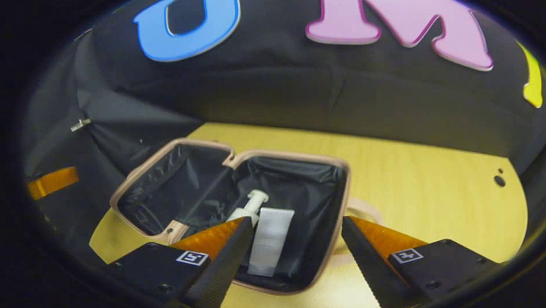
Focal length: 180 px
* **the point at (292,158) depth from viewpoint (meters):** 0.314
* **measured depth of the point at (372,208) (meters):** 0.224
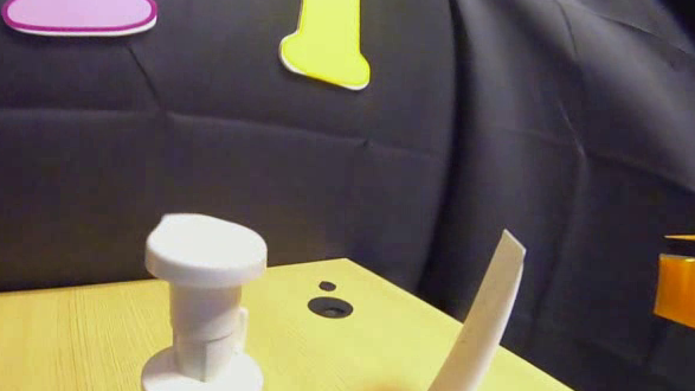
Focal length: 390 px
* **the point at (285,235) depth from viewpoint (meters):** 0.547
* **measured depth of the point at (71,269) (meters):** 0.349
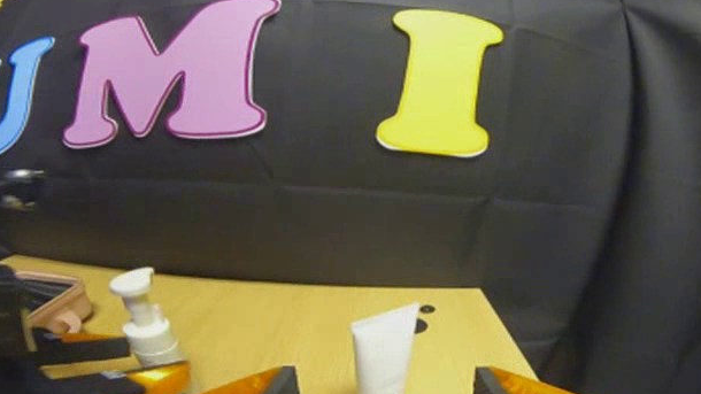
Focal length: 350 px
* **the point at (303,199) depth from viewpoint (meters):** 0.514
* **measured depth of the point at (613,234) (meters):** 0.526
